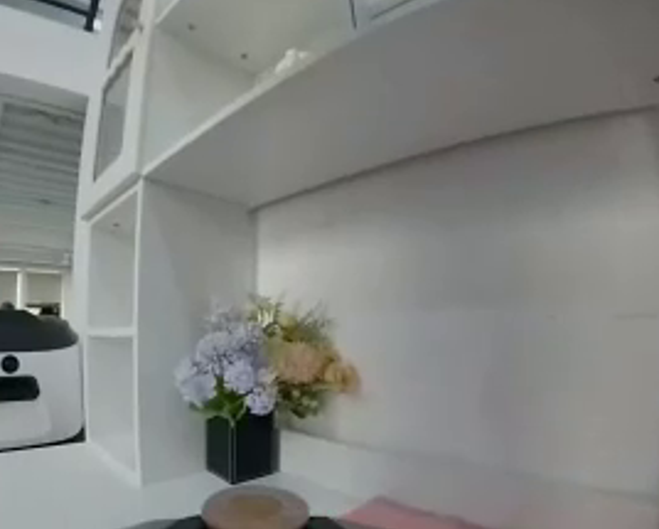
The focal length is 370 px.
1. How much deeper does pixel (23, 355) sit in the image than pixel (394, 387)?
Approximately 30.6 cm
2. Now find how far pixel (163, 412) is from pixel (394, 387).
Approximately 36.1 cm
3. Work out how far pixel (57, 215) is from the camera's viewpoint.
Approximately 346.7 cm
